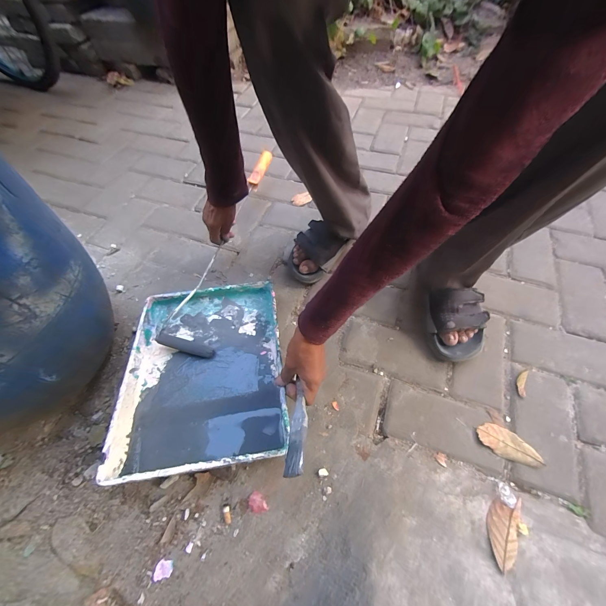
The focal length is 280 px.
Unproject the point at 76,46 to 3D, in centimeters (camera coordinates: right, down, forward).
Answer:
(-115.0, -130.3, 139.8)

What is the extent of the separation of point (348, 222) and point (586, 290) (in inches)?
22.51

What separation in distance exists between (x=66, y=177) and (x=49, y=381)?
32.67 inches

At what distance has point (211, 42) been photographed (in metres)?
0.352

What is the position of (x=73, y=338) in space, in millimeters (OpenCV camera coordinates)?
(-370, 57, 444)

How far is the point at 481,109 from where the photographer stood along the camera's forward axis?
0.696ft

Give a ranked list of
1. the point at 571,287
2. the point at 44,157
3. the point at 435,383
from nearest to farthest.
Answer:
the point at 435,383, the point at 571,287, the point at 44,157

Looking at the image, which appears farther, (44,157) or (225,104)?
(44,157)

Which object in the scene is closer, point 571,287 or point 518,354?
point 518,354

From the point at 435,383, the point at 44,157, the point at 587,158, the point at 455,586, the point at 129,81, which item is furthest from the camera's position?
the point at 129,81

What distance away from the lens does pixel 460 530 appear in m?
0.404

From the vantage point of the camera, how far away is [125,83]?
134.5cm

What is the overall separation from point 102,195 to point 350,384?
3.113 feet

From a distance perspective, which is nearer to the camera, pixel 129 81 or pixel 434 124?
pixel 434 124

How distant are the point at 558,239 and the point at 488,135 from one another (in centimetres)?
71.4

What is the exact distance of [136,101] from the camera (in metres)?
1.240

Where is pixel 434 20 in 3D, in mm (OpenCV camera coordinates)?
(600, -1290, 1258)

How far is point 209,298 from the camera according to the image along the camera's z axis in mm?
630

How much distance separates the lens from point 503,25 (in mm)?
1464

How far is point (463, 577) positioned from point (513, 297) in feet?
1.742

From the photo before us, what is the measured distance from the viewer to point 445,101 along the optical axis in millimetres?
1167

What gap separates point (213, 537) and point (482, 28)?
7.253 feet

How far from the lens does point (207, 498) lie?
0.445 meters
